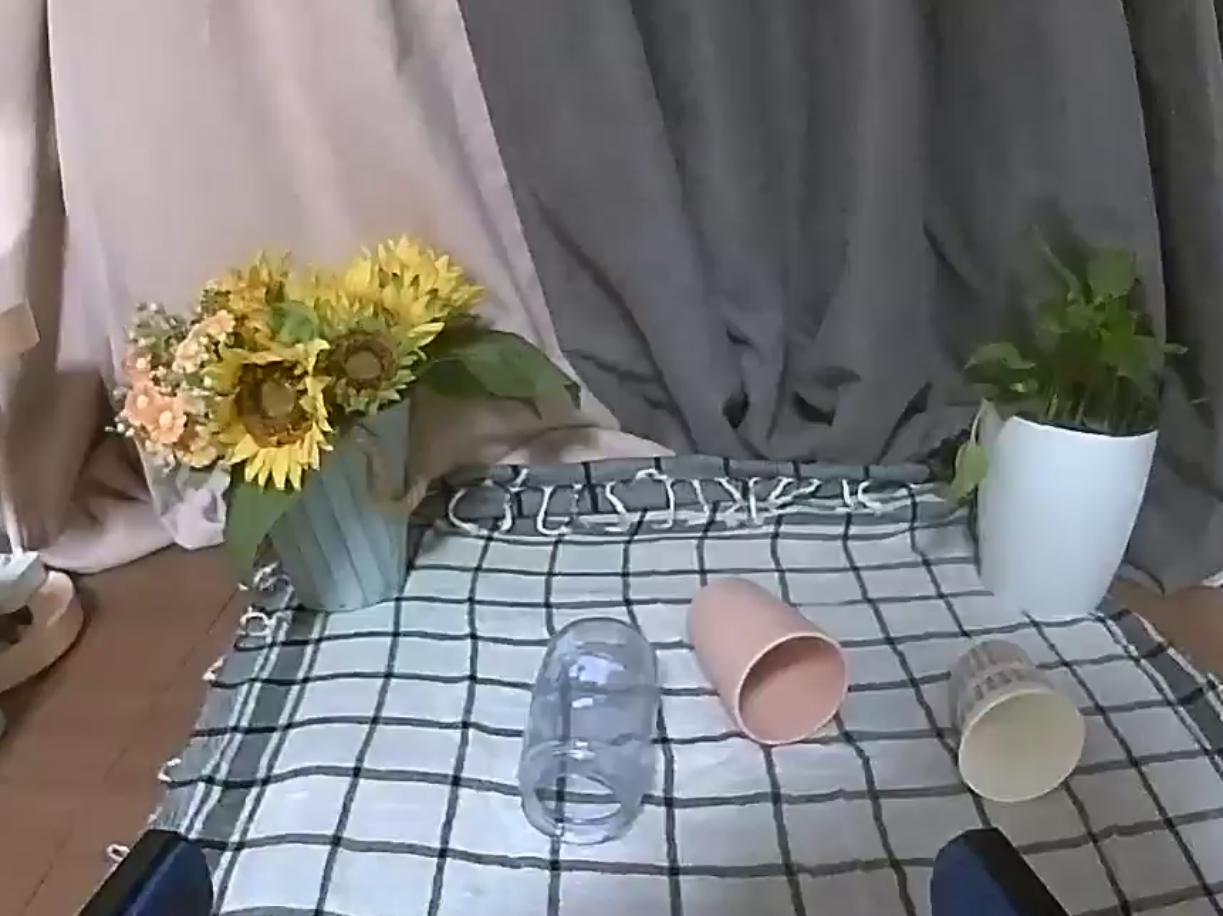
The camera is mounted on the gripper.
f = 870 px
In reality, the pink cup at (781, 679) is 2.6 in wide.
A straight line from the pink cup at (781, 679) to the sunflower pot at (340, 544) would be 13.4 in long.
Of the two, the white plant pot at (1058, 500) and the cream paper cup at (1019, 730), the one nearest the camera is the cream paper cup.
Of the sunflower pot at (340, 544) and the pink cup at (781, 679), the one farther from the camera is the sunflower pot.
